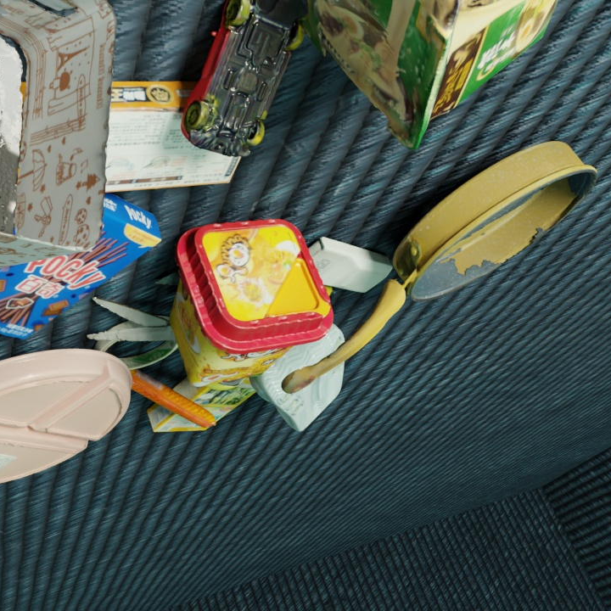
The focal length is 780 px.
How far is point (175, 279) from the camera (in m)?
0.737
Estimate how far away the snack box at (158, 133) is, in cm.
49.4
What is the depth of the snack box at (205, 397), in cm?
91.9
